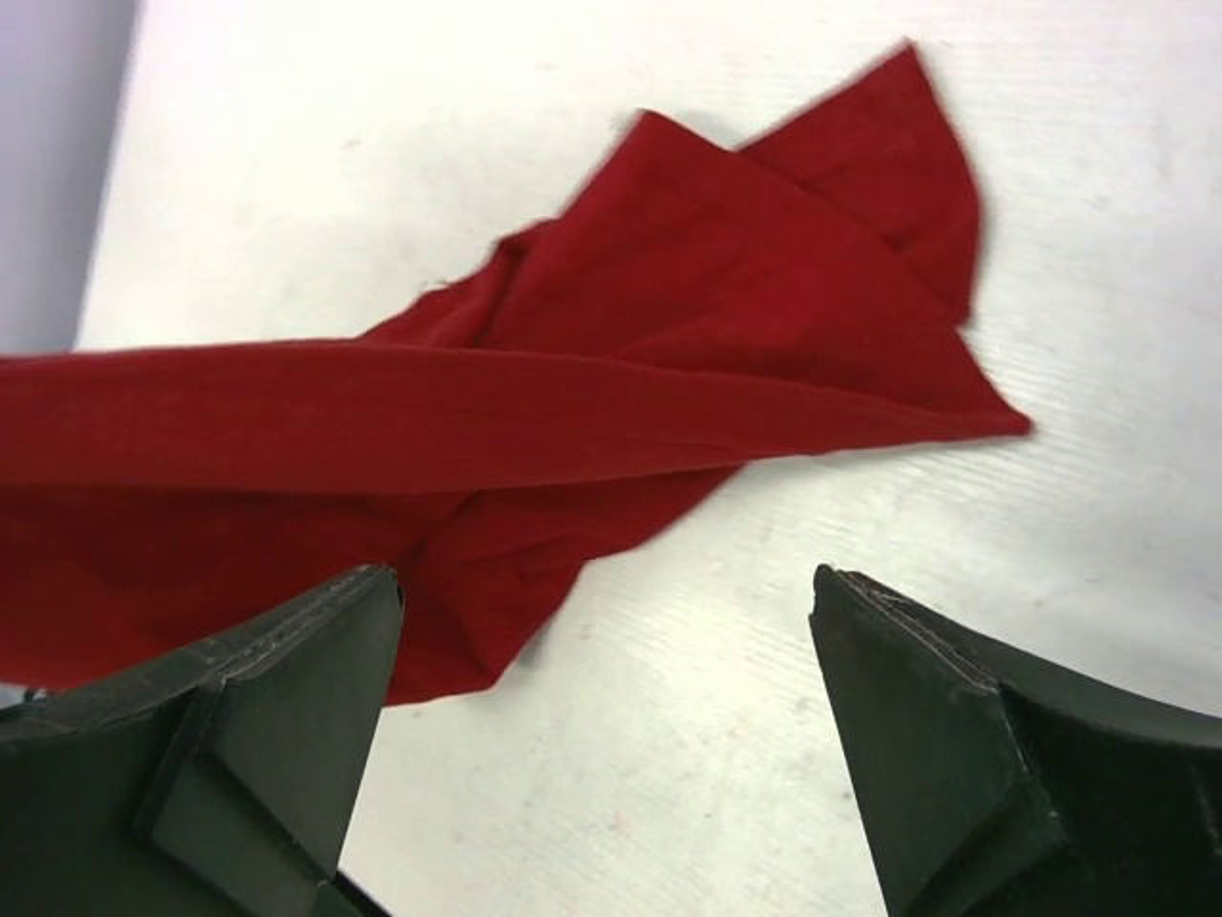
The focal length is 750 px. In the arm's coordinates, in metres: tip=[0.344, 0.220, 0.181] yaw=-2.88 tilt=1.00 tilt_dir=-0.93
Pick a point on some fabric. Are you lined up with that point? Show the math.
Fabric: pixel (722, 310)
Going straight down, the gripper lands at: (816, 514)
Offset right in the image ≈ -0.036 m
Offset up in the image ≈ 0.083 m
Image right, in the arm's axes = (cos(yaw), sin(yaw)) = (cos(-2.88), sin(-2.88)) = (-0.966, -0.259)
Image up, in the arm's axes = (-sin(yaw), cos(yaw)) = (0.259, -0.966)
Move = offset right * image right + offset up * image up = -0.036 * (-0.966, -0.259) + 0.083 * (0.259, -0.966) = (0.056, -0.071) m
Goal = tip + move = (0.344, 0.220) + (0.056, -0.071) = (0.400, 0.149) m
Length of the move = sqrt(0.056^2 + (-0.071)^2) = 0.090 m
Lined up (within 0.02 m)? 0.090 >= 0.02, so no
